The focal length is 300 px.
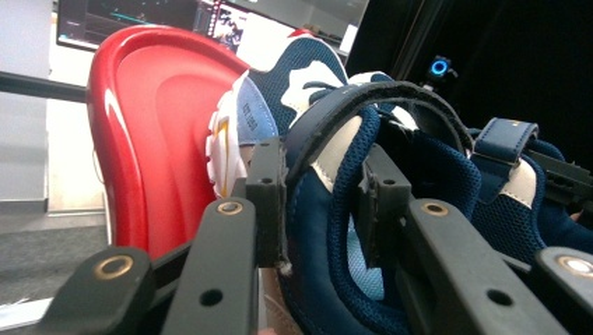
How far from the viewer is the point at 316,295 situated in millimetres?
91

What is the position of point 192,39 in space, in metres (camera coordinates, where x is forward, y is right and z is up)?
(0.222, -0.075, 0.094)

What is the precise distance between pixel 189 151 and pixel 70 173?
189.0 centimetres

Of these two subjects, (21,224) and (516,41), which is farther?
(21,224)

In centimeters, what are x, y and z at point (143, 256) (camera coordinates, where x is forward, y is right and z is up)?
(6.2, -3.1, -1.9)

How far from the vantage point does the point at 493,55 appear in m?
1.17

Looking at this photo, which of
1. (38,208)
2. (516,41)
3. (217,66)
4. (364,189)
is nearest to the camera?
(364,189)

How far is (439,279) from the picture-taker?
0.06m

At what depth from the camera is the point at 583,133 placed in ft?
3.23

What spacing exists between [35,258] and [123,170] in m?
1.44

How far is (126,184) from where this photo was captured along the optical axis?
14.5 cm

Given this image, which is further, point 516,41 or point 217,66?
point 516,41

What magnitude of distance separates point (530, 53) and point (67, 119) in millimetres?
2081

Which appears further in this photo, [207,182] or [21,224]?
[21,224]

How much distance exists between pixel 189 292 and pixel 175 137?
0.478 feet

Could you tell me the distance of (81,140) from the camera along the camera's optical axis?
5.391 feet

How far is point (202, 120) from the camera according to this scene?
0.20 meters

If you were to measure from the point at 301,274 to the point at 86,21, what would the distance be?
1.47m

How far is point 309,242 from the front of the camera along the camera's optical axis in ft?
0.30

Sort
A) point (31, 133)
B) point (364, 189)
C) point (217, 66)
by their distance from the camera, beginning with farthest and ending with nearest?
point (31, 133) > point (217, 66) > point (364, 189)

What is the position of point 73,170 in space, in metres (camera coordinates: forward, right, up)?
(1.671, -1.232, -0.024)

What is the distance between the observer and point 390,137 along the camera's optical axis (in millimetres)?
127

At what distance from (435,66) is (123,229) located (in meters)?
1.42
